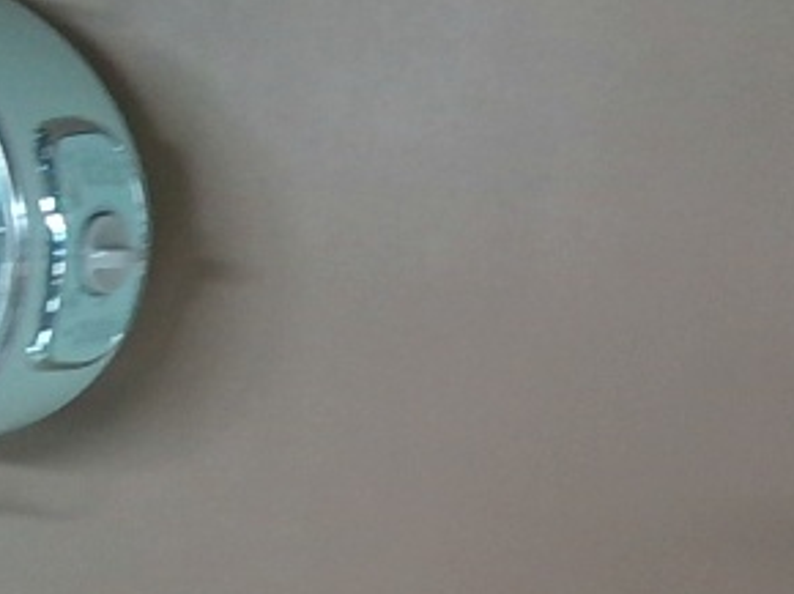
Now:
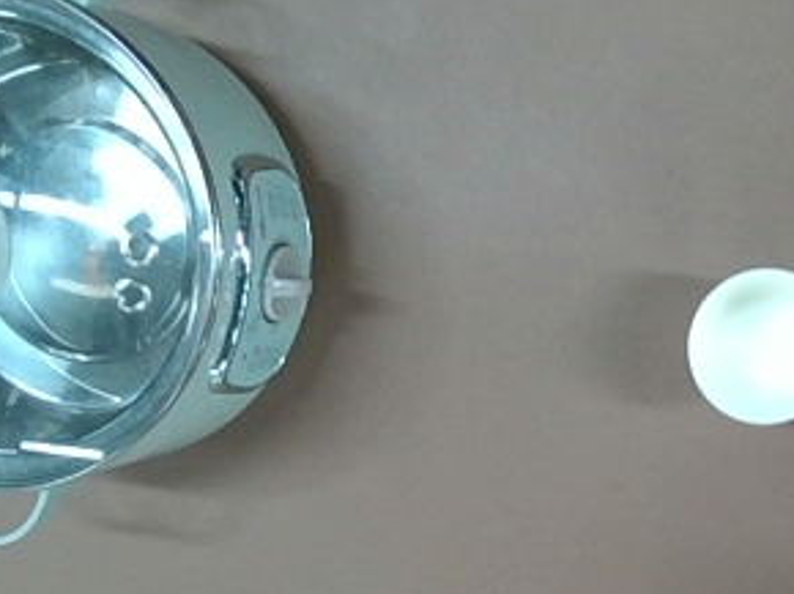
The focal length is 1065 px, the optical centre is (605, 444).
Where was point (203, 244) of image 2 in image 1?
[11, 215]
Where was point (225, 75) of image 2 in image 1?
[43, 31]
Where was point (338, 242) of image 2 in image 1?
[181, 206]
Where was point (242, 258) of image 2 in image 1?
[51, 229]
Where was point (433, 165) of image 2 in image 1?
[277, 122]
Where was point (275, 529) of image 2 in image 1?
[138, 505]
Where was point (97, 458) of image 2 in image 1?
out of view
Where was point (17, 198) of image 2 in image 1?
out of view
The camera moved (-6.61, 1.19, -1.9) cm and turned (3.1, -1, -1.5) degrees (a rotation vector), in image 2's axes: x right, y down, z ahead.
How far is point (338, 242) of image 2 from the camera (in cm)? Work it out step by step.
Match in image 1: (181, 206)
Lens distortion: small
With the camera's turn undone = (181, 206) rotated by (-3.1, 1, 1.5) degrees = (212, 257)
Parallax in x = 212 - 338 = -126 px
Pixels from centre = 212 - 605 = -393 px
Depth = (focal length × move right - pixels from centre × move ahead) / parallax = (1065 × (-6.61) - (-393) × (-1.9)) / (-126) = (-7039.65 - 746.7) / (-126) = -7786.35 / (-126) = 61.8 cm
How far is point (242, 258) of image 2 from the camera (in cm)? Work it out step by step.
Match in image 1: (51, 229)
Lens distortion: small
With the camera's turn undone = (51, 229) rotated by (-3.1, 1, 1.5) degrees = (85, 276)
Parallax in x = 85 - 242 = -157 px
Pixels from centre = 85 - 605 = -520 px
Depth = (focal length × move right - pixels from centre × move ahead) / parallax = (1065 × (-6.61) - (-520) × (-1.9)) / (-157) = (-7039.65 - 988) / (-157) = -8027.65 / (-157) = 51.1 cm
